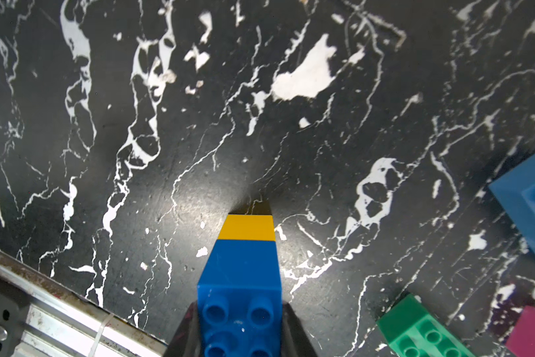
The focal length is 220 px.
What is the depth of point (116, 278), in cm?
17.7
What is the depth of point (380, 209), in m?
0.144
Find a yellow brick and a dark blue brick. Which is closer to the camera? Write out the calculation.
Yellow brick: at (247, 228), depth ≈ 12.8 cm
Dark blue brick: at (239, 302), depth ≈ 8.1 cm
Compare the depths: 8.1 < 12.8
Closer: dark blue brick
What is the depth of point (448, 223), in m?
0.141
